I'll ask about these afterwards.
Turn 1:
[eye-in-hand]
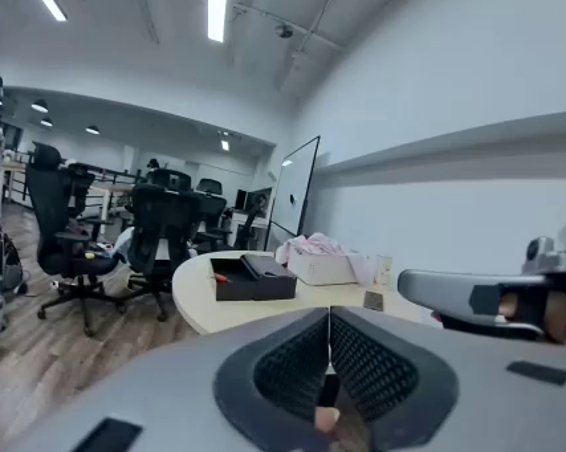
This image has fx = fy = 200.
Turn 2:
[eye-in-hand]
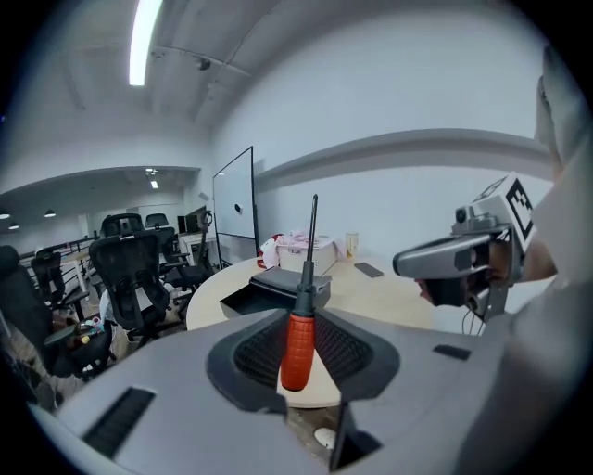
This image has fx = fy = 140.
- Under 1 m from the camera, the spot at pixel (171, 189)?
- No
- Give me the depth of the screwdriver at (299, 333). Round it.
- 0.1 m
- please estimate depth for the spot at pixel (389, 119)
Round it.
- 0.6 m
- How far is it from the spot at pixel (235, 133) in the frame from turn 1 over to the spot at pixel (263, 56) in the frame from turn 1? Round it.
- 1.3 m
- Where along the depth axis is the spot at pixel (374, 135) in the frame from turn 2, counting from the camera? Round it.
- 0.6 m
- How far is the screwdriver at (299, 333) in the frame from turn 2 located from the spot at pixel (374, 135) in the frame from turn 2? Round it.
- 1.0 m
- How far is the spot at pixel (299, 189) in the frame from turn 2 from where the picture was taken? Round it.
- 1.2 m
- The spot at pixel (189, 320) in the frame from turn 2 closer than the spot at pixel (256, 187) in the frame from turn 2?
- Yes
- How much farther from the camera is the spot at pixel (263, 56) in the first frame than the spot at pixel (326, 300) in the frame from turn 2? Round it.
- 2.1 m
